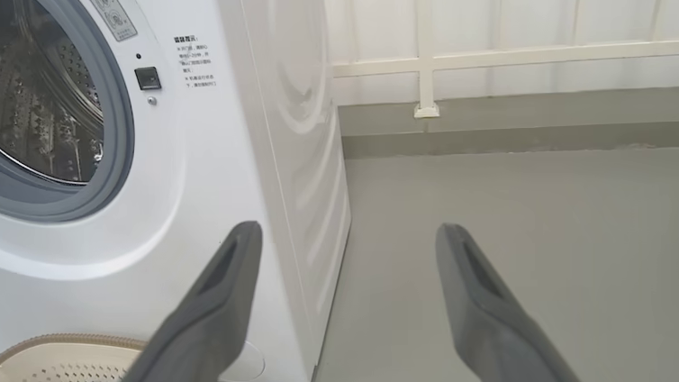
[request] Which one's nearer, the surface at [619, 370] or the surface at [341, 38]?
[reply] surface at [619, 370]
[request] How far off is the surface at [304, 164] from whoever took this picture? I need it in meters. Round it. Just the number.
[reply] 0.63
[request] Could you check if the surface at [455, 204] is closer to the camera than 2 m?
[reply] yep
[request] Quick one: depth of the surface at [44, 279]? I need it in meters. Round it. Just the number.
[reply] 0.59
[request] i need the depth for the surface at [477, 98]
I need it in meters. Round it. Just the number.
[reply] 1.44
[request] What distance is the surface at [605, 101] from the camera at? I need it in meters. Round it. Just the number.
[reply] 1.29
